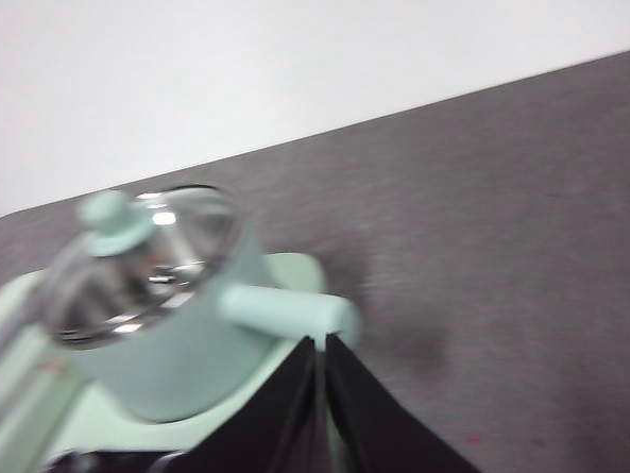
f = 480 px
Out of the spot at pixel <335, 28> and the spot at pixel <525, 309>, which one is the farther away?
spot at pixel <335, 28>

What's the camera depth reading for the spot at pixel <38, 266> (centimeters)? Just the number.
73.4

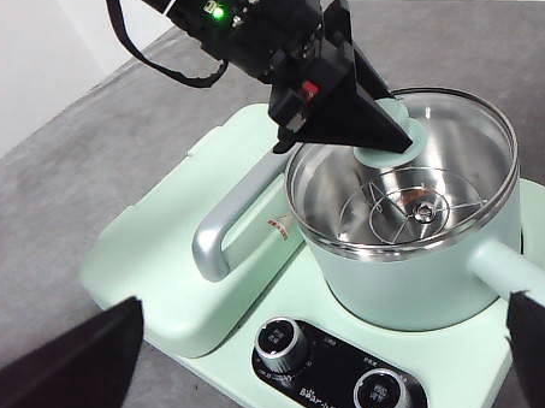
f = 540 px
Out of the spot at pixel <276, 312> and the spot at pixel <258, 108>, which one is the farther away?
spot at pixel <258, 108>

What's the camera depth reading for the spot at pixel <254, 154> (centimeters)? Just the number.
50.7

